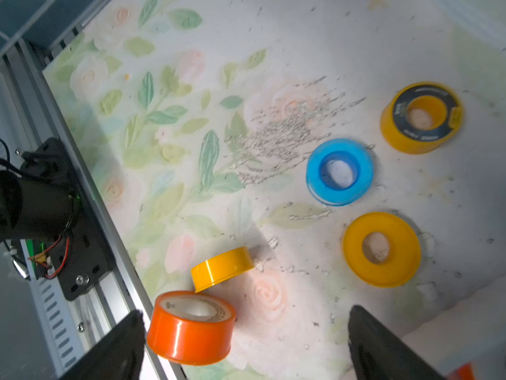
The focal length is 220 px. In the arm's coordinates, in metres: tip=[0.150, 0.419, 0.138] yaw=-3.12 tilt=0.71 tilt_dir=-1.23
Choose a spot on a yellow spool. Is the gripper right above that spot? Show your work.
Yellow spool: at (430, 98)
Going straight down, the gripper lands at: (275, 274)
Gap right in the image: about 0.138 m
Gap up in the image: about 0.143 m
Image right, in the arm's axes = (cos(yaw), sin(yaw)) = (cos(-3.12), sin(-3.12)) = (-1.000, -0.022)
Image up, in the arm's axes = (-sin(yaw), cos(yaw)) = (0.022, -1.000)
Move = gap right * image right + gap up * image up = 0.138 * (-1.000, -0.022) + 0.143 * (0.022, -1.000) = (-0.135, -0.146) m
Goal = tip + move = (0.150, 0.419) + (-0.135, -0.146) = (0.015, 0.273) m
Length of the move = sqrt((-0.135)^2 + (-0.146)^2) = 0.199 m
Lined up (within 0.02 m)? 0.199 >= 0.02, so no
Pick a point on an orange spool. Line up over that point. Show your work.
Orange spool: at (192, 320)
Going straight down, the gripper lands at: (275, 274)
Gap right in the image: about -0.054 m
Gap up in the image: about -0.025 m
Image right, in the arm's axes = (cos(yaw), sin(yaw)) = (cos(-3.12), sin(-3.12)) = (-1.000, -0.022)
Image up, in the arm's axes = (-sin(yaw), cos(yaw)) = (0.022, -1.000)
Move = gap right * image right + gap up * image up = -0.054 * (-1.000, -0.022) + (-0.025) * (0.022, -1.000) = (0.053, 0.026) m
Goal = tip + move = (0.150, 0.419) + (0.053, 0.026) = (0.203, 0.445) m
Length of the move = sqrt(0.053^2 + 0.026^2) = 0.059 m
Lined up to begin with (within 0.02 m)? 0.059 >= 0.02, so no
